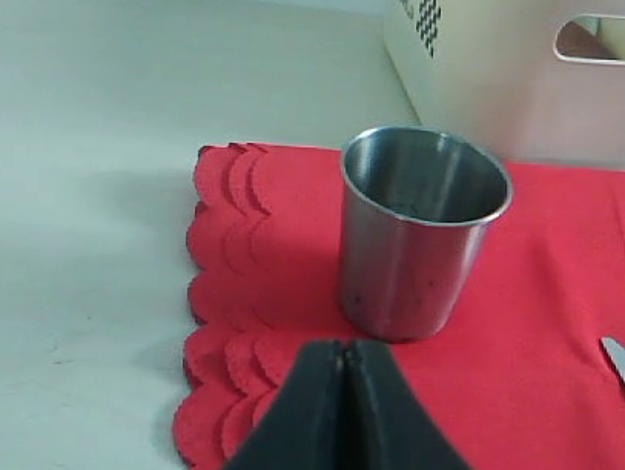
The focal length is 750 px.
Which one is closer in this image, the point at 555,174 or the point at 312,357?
the point at 312,357

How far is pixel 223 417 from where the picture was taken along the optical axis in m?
0.316

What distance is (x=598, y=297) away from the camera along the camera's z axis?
39.2 cm

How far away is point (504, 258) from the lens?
40.7 cm

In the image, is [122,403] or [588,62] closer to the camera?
[122,403]

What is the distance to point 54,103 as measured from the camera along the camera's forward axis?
48.3 centimetres

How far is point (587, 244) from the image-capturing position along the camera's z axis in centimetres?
42.0

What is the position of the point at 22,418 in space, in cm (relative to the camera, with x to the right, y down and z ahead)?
(-11.4, 7.2, 30.9)

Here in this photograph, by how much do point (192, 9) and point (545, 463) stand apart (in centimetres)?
45.3

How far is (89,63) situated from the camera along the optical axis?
0.527 meters

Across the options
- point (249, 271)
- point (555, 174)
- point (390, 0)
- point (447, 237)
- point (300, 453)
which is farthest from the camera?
point (390, 0)

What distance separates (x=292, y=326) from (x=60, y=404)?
0.103 metres

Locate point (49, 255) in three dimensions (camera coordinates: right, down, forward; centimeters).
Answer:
(-12.9, 1.0, 38.0)

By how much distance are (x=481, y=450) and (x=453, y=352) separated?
0.170ft

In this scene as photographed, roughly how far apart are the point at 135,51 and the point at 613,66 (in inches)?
12.91

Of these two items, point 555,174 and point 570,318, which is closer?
point 570,318

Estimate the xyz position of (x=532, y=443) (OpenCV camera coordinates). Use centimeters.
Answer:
(9.3, 8.8, 32.3)

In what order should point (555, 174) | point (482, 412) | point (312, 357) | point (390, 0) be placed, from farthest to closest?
point (390, 0)
point (555, 174)
point (482, 412)
point (312, 357)

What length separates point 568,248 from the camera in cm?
41.6

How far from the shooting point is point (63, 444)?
30.2 centimetres

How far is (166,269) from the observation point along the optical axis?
1.252 ft

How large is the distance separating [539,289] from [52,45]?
37.5 centimetres

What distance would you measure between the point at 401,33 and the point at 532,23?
0.159m
